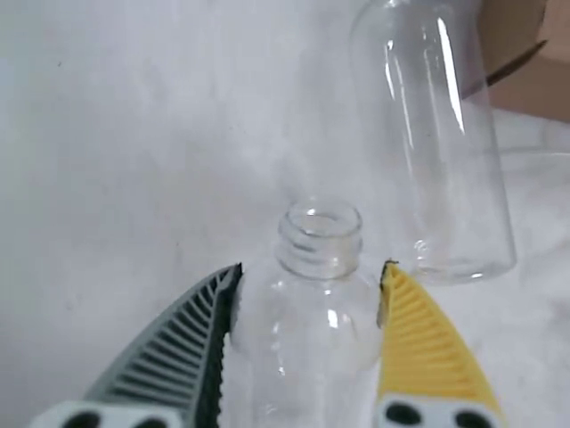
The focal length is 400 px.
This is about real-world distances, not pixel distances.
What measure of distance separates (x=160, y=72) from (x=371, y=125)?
89 millimetres

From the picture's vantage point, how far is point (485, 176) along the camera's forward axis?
160 millimetres

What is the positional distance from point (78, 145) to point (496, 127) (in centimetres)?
17.0

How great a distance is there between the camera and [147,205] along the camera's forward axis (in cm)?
16.8

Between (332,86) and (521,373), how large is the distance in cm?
13.8

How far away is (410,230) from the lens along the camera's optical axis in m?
0.163

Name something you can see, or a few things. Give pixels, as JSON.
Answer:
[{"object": "uncapped bottle", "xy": [321, 234]}]

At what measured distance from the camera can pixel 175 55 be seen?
16.6 cm

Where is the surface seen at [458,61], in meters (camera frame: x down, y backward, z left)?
(-0.061, -0.159, -0.068)

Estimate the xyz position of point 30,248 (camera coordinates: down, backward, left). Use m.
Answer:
(0.014, -0.171, 0.108)

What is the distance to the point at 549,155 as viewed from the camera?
159 mm

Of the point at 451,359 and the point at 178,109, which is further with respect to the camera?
the point at 178,109

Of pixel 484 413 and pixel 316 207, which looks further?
pixel 316 207

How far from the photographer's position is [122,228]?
16.9 cm

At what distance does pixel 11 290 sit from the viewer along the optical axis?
0.172m

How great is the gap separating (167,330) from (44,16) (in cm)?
15.2

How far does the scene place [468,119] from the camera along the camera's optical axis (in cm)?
16.0
